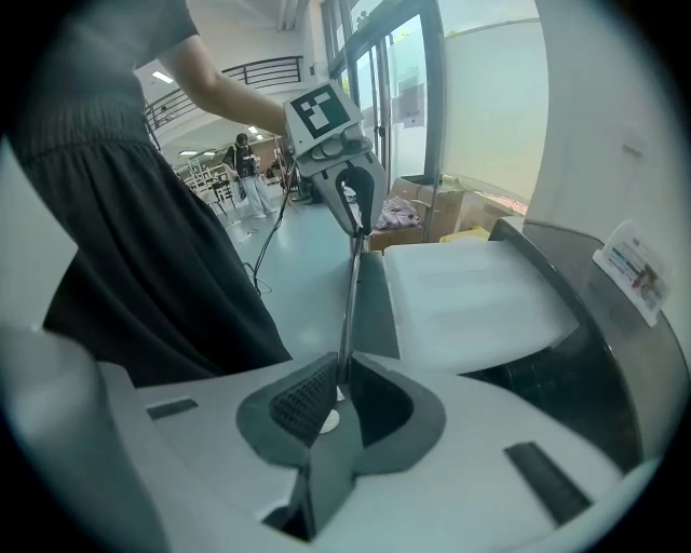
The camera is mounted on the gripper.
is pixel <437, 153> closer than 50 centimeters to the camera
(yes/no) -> no
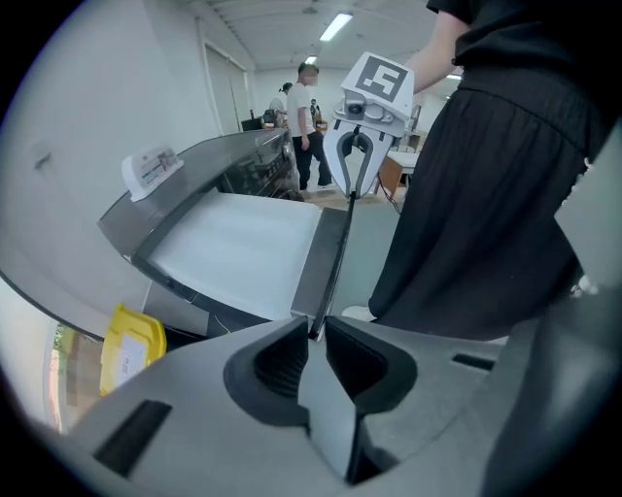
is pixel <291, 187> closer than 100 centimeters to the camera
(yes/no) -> yes
